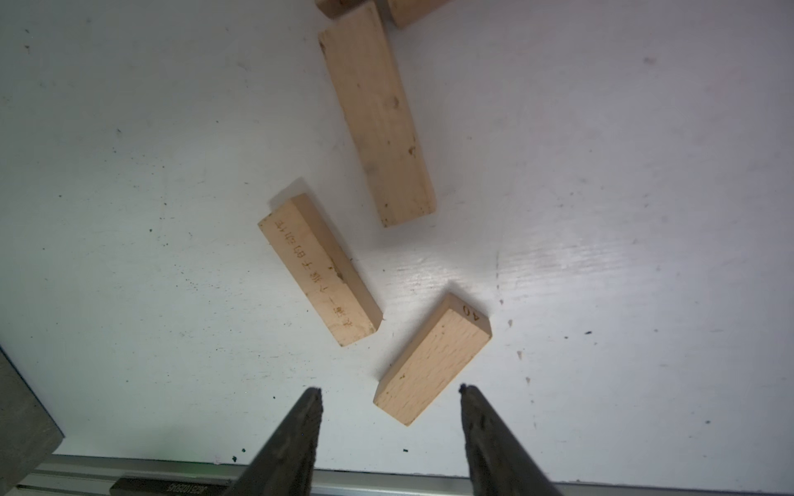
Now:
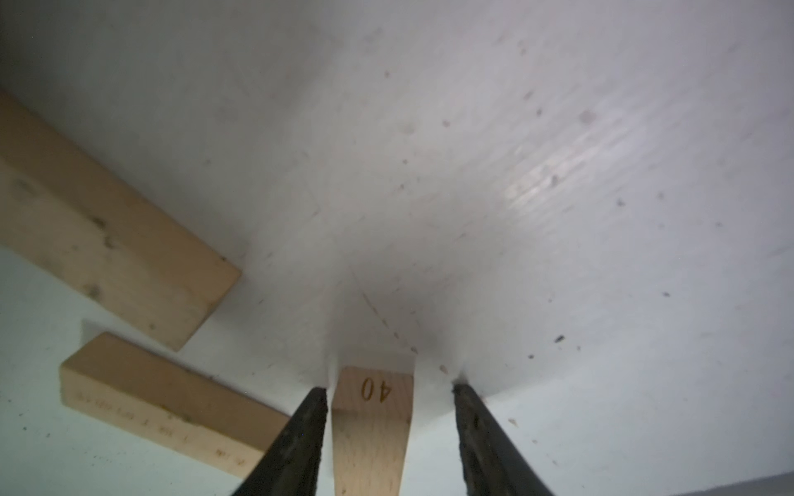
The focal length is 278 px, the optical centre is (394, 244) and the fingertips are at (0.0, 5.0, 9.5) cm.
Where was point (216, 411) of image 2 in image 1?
[353, 281]
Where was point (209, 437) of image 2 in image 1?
[344, 294]
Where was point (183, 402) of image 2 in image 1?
[340, 264]
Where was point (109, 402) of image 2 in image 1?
[296, 238]
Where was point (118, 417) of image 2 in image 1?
[290, 251]
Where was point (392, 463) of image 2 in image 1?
[455, 366]
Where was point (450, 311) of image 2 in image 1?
[539, 286]
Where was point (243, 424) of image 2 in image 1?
[361, 299]
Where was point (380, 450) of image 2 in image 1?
[455, 352]
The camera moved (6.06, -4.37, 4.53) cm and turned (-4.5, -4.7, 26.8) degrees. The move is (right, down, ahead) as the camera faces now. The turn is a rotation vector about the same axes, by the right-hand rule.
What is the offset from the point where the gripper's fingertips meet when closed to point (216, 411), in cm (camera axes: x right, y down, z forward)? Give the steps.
Match in image 1: (353, 281)
Lens distortion: small
Without the rotation = (353, 281) rotated by (4.5, 4.7, -26.8) degrees = (391, 269)
Parallax in x = 391 - 216 = 175 px
Pixels from centre = 391 - 394 = -3 px
Depth = (focal length * move right - pixels from centre * move ahead) / parallax = (278 * 6.06 - (-3) * 4.53) / 175 = (1684.68 - (-13.59)) / 175 = 1698.27 / 175 = 9.7 cm
Right of the camera ≈ -6.2 cm
Down from the camera ≈ 5.4 cm
Offset = (right, down, depth) - fingertips = (-6.2, 5.4, 9.7) - (0.0, 5.0, 9.5) = (-6.2, 0.4, 0.2) cm
Between the fingers? no
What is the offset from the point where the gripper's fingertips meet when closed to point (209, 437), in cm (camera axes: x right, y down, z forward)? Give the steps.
Match in image 1: (344, 294)
Lens distortion: small
Without the rotation = (344, 294) rotated by (4.5, 4.7, -26.8) degrees = (389, 284)
Parallax in x = 389 - 209 = 180 px
Pixels from centre = 389 - 394 = -5 px
Depth = (focal length * move right - pixels from centre * move ahead) / parallax = (278 * 6.06 - (-5) * 4.53) / 180 = (1684.68 - (-22.65)) / 180 = 1707.33 / 180 = 9.5 cm
Right of the camera ≈ -6.3 cm
Down from the camera ≈ 6.1 cm
Offset = (right, down, depth) - fingertips = (-6.3, 6.1, 9.5) - (0.0, 5.0, 9.5) = (-6.3, 1.1, 0.0) cm
Between the fingers? no
